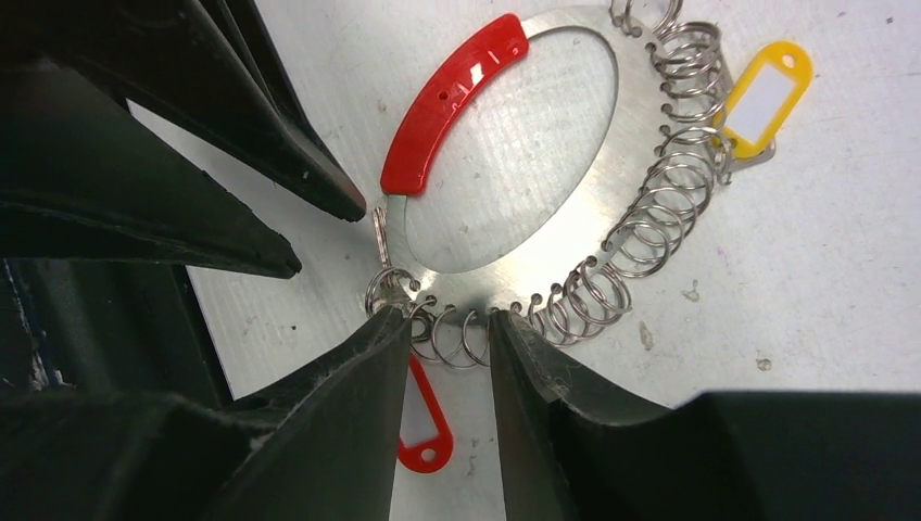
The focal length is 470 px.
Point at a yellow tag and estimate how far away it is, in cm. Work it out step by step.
Pixel: (769, 89)
Edge pixels: (734, 140), (797, 47)
Apparent size = √((797 - 734)² + (140 - 47)²) = 112 px
True size ≈ 4.3 cm
Distance = focal length · true size / apparent size = 470 · 4.3 / 112 = 18.0 cm
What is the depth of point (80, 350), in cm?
18.4
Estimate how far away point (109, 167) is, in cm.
9.4
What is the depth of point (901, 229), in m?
0.17
